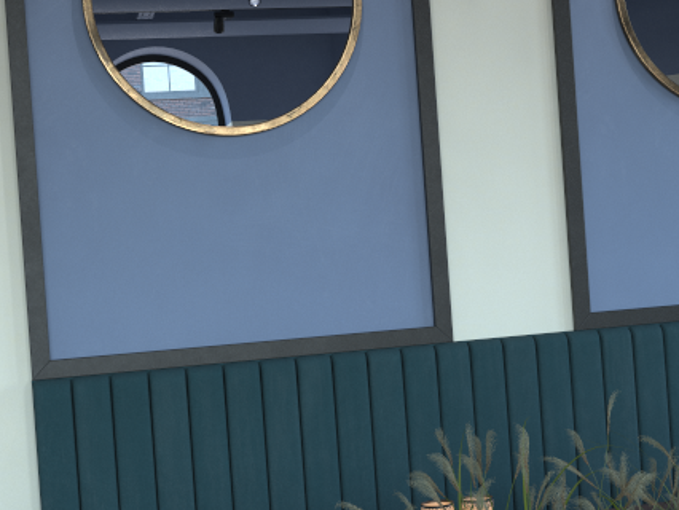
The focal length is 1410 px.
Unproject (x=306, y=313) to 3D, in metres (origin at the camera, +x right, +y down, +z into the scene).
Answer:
(-0.10, 0.18, 4.44)

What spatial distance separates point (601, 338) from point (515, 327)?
0.93ft

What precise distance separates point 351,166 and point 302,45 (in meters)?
0.41

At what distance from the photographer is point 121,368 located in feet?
14.1

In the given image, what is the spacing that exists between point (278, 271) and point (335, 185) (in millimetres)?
326

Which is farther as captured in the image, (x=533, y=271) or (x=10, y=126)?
(x=533, y=271)

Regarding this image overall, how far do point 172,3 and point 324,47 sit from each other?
48 centimetres

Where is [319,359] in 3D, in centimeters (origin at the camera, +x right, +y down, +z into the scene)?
(-6, 32, 438)

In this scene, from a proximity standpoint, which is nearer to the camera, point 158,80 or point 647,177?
point 158,80

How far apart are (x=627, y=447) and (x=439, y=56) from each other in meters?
1.41

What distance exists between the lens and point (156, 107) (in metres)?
4.32

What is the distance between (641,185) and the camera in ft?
15.3

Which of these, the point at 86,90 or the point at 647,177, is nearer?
the point at 86,90

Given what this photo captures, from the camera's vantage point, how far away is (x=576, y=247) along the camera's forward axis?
4.59 m

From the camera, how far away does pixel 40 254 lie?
4.25 meters

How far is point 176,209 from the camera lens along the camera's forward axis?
436 cm

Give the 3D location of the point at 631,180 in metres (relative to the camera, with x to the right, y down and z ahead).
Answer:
(0.98, -0.25, 4.66)

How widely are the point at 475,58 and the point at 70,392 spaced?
1644 millimetres

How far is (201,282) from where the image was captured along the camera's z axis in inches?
172

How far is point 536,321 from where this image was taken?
4.59 metres

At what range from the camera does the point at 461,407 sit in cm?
446
